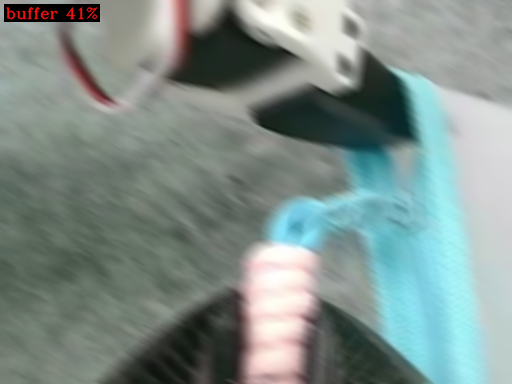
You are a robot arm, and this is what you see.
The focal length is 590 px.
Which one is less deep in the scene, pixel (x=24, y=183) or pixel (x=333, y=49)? Pixel (x=333, y=49).
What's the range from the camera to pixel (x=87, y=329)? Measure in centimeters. 23.4 centimetres, roughly.
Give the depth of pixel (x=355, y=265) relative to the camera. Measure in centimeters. 25.9 centimetres from the camera.
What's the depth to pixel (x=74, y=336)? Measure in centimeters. Close to 23.2 centimetres.
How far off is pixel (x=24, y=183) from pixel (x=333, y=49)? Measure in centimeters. Somewhere around 16.2 centimetres.
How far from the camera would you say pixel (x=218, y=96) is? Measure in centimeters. The camera is 14.7 centimetres from pixel (x=218, y=96).
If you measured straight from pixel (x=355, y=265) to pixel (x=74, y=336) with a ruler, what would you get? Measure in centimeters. Just about 11.8 centimetres.
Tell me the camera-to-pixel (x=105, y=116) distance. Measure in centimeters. Roughly 26.5 centimetres.
